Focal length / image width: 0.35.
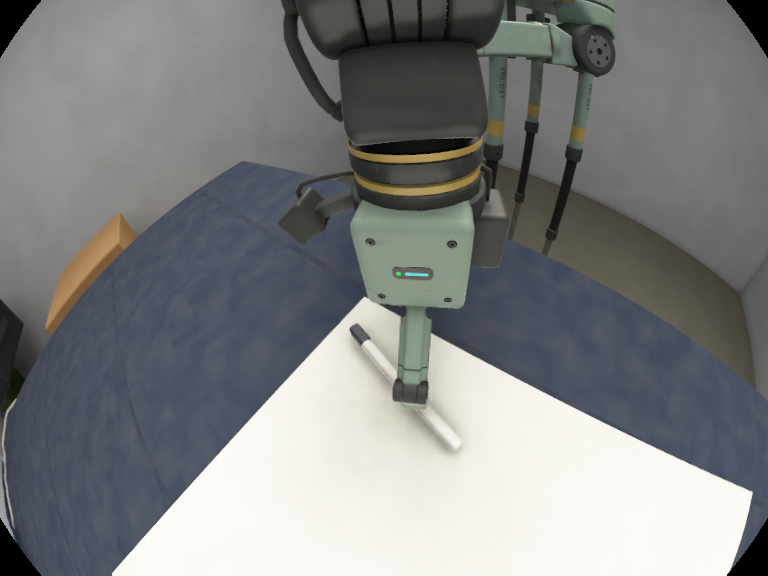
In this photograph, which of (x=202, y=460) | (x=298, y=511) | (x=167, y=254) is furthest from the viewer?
(x=167, y=254)

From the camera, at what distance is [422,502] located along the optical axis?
0.155 metres

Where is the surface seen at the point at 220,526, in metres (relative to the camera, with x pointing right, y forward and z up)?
(-0.144, 0.139, -0.211)

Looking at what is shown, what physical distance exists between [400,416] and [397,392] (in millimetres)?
72

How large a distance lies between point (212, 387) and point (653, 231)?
101.93 inches

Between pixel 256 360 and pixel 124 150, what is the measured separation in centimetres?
146.5

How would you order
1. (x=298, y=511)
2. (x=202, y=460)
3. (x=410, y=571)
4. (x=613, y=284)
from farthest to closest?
1. (x=613, y=284)
2. (x=202, y=460)
3. (x=298, y=511)
4. (x=410, y=571)

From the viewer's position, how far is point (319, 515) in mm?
153

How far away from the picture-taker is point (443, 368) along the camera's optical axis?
0.226 metres

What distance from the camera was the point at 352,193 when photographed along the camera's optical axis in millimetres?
128

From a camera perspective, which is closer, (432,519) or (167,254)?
(432,519)

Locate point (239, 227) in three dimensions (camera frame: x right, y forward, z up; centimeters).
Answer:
(-25.9, 42.8, 10.8)

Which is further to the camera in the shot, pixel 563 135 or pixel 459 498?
pixel 563 135

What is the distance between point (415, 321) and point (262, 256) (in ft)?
0.976

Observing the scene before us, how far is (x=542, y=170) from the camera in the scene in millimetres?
1769

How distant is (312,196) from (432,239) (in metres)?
0.086

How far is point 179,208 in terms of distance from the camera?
0.563 m

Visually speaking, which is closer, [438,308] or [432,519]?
[432,519]

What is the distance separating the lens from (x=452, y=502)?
0.152m

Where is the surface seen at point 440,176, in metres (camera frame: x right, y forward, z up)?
(0.022, 0.096, 0.043)

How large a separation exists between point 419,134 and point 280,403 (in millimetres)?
236

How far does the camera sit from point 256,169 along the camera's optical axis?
0.612 metres

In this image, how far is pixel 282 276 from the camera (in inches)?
12.98
